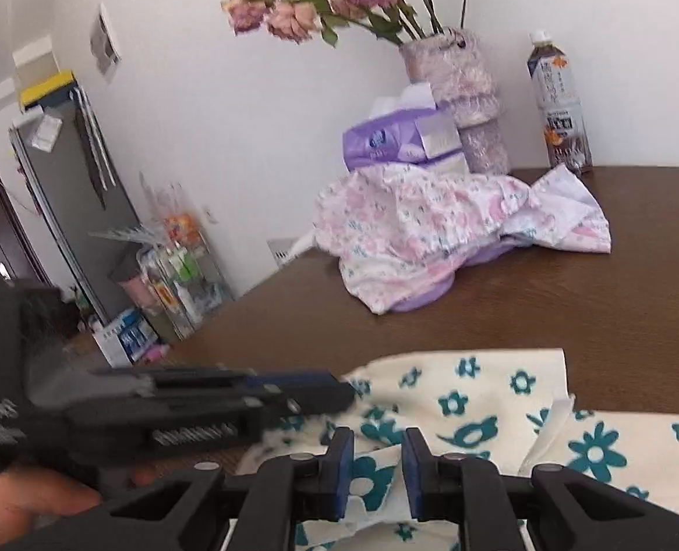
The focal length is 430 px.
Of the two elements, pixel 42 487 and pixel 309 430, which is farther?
pixel 309 430

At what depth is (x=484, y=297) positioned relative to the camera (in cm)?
35.0

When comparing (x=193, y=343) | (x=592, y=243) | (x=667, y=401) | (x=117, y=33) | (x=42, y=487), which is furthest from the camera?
(x=117, y=33)

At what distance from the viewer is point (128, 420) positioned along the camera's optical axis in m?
0.14

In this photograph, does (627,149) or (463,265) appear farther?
(627,149)

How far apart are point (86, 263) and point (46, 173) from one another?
26.34 inches

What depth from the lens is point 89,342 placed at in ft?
9.96

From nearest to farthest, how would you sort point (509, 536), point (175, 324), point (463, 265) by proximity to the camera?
point (509, 536) < point (463, 265) < point (175, 324)

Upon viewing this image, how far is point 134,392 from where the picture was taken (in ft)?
0.64

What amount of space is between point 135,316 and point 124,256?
1.334 ft

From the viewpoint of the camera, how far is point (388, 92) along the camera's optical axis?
816 mm

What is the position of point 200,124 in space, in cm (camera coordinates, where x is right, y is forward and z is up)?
(-50.1, 144.3, 54.9)

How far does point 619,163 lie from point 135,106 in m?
2.00

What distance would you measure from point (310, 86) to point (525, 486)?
1.02m

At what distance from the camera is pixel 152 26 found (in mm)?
1348

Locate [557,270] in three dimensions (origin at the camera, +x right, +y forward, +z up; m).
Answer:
(0.188, 0.345, 0.008)

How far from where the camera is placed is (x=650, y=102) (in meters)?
0.46

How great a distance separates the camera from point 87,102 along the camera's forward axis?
2333mm

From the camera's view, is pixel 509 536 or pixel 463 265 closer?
pixel 509 536

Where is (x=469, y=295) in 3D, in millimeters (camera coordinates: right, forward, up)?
(111, 362, -16)

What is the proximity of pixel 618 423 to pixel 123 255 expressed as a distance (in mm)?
2717

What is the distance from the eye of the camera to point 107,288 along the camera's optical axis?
8.461ft

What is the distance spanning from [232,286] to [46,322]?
1.83m
